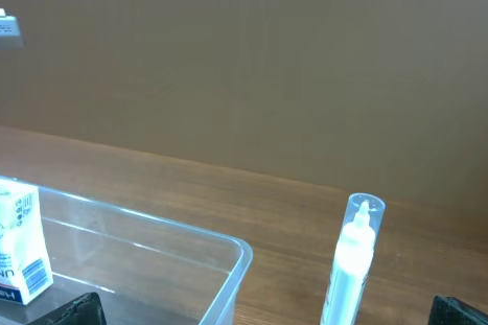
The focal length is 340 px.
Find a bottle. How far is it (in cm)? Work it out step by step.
Location: (364, 215)
Opposite edges: (333, 265), (367, 273)
Span in the image = √((367 - 333)² + (273 - 265)²) = 35 px
Real span ≈ 2.7 cm
Depth = focal length × real span / span in the image = 340 × 2.7 / 35 = 26.2 cm
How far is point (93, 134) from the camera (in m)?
0.695
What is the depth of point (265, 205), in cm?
53.2
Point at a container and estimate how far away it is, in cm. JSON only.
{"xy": [164, 268], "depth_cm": 30.0}
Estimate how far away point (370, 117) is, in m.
0.550
